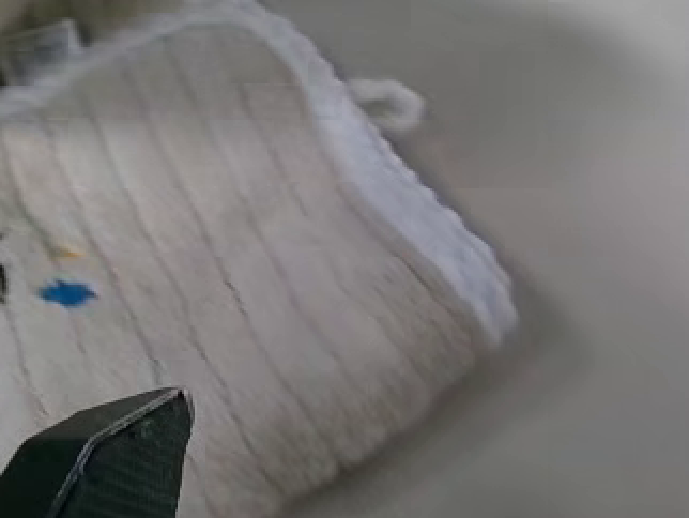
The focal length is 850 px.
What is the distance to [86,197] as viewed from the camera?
211 millimetres

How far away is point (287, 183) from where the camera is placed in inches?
8.43

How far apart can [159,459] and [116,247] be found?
0.116m

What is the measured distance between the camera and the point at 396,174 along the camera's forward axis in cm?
22.1

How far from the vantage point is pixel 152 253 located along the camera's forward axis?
199mm

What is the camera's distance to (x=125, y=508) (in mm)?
80

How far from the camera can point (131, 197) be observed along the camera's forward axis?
0.210 m

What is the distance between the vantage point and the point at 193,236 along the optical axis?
0.202 m

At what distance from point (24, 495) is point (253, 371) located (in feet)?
0.372

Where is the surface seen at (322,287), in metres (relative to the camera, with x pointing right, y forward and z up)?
(-0.005, 0.196, -0.007)

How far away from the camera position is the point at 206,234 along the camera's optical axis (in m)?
0.202

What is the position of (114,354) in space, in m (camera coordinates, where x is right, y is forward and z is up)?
(-0.049, 0.182, -0.020)

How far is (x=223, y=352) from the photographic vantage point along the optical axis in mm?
185

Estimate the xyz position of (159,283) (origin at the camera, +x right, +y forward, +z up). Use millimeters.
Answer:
(-41, 194, -6)
